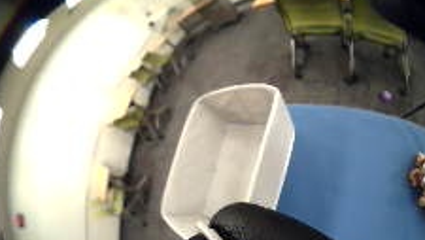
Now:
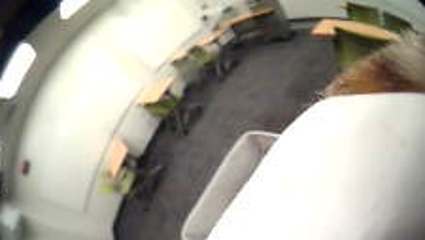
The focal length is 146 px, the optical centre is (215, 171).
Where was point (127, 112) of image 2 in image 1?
[100, 135]
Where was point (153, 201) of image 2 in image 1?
[149, 212]
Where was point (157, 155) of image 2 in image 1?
[140, 168]
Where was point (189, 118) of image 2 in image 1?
[160, 122]
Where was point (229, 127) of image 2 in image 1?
hidden
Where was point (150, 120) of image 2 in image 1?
[123, 136]
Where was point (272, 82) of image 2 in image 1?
[230, 65]
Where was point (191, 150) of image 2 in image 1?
[170, 152]
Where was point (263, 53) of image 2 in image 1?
[215, 41]
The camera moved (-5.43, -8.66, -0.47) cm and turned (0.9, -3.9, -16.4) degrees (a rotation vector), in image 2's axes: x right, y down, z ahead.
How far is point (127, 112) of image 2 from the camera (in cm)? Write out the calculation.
In image 1: (100, 135)
Lens distortion: too large to triangulate
Depth ≈ 241.9 cm
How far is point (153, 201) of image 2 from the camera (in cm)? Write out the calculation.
In image 1: (149, 212)
Lens distortion: too large to triangulate
Depth ≈ 209.2 cm
